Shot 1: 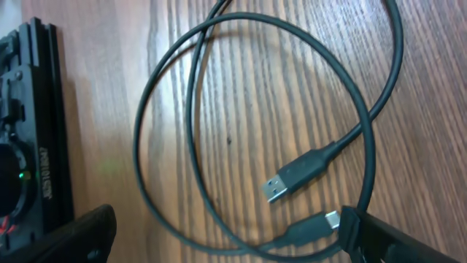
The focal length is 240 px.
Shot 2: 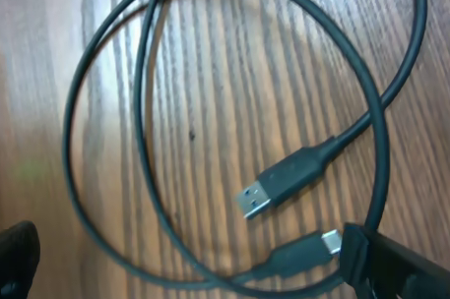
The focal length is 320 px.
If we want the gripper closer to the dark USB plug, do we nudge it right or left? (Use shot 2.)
right

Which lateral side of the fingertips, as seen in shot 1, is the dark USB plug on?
right

